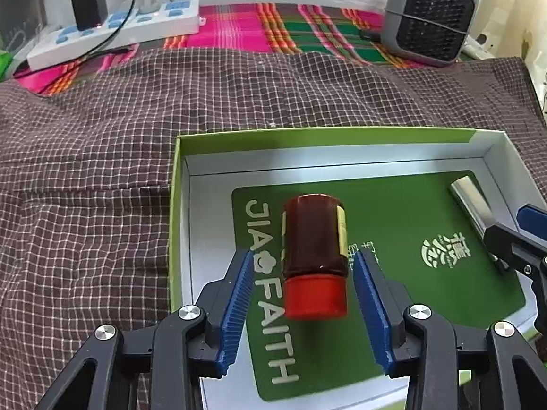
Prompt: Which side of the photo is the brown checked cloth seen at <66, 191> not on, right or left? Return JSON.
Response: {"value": "right"}

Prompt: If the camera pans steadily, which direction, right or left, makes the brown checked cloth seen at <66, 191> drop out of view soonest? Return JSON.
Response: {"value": "right"}

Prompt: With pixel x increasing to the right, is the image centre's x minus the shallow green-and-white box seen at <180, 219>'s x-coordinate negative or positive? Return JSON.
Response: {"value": "positive"}

